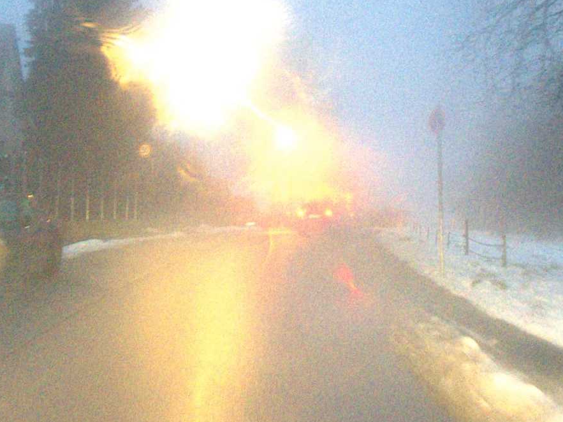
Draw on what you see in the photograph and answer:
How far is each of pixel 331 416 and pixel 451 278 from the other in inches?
374

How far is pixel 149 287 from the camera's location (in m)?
16.1

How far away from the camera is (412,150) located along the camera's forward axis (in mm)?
17371

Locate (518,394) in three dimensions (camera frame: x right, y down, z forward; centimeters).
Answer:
(152, 113, 681)

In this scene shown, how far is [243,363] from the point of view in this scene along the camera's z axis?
9.07m

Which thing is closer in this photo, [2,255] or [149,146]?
[2,255]

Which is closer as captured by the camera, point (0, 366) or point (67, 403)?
point (67, 403)

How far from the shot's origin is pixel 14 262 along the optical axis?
1613 cm

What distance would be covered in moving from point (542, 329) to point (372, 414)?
396 centimetres

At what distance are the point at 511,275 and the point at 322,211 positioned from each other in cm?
3143

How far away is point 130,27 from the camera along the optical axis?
145ft

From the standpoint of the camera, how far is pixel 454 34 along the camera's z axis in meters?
13.9

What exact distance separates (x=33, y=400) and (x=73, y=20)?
3693 centimetres

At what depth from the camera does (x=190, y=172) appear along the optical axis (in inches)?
2542

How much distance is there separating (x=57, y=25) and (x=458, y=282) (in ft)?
98.5

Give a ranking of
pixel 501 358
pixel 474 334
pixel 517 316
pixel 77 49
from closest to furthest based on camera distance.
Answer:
1. pixel 501 358
2. pixel 474 334
3. pixel 517 316
4. pixel 77 49

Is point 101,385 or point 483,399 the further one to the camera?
point 101,385

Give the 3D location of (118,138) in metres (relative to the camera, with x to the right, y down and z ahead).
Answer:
(-7.19, -3.09, 45.12)

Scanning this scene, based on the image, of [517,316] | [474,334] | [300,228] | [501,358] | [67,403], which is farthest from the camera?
[300,228]

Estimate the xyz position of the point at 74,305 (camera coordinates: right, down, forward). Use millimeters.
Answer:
(-2759, 1200, 13604)

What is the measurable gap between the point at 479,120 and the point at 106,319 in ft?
26.4

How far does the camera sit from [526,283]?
47.1 ft

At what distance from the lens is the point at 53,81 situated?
42200 mm
